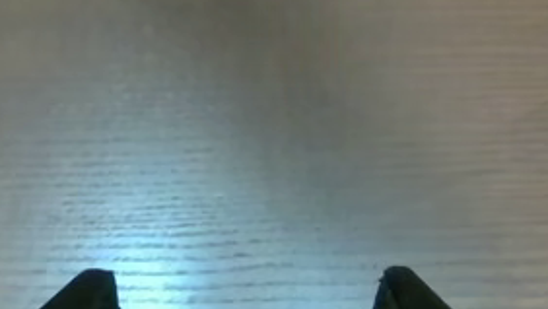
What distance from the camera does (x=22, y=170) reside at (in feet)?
0.85

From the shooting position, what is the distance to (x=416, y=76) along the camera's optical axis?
279mm

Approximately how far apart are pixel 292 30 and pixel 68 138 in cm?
10.4

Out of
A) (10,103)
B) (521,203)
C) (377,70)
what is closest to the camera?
(10,103)

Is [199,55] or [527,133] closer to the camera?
[199,55]

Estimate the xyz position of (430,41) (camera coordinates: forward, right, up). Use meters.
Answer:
(0.276, 0.068, 0.050)

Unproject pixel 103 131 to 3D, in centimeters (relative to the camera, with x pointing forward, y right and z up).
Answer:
(26.2, -7.1, 1.0)

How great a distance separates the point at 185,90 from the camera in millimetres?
264

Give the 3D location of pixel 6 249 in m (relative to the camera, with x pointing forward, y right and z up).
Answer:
(0.266, -0.113, -0.040)

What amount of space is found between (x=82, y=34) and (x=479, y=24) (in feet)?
0.56

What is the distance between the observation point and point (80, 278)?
0.291 ft

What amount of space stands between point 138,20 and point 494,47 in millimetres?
156

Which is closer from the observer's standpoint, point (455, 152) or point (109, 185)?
point (109, 185)

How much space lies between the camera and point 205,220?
27.7 cm

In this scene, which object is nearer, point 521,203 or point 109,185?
point 109,185

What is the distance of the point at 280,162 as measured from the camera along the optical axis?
10.91 inches

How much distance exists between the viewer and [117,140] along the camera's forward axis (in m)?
0.26

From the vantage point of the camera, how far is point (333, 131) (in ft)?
0.91

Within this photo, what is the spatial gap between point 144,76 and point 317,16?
0.08 meters

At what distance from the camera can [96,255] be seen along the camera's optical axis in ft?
0.90

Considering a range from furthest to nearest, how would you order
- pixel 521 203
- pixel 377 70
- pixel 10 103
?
1. pixel 521 203
2. pixel 377 70
3. pixel 10 103

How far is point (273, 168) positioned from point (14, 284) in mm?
121

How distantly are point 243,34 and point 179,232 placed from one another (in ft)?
0.29
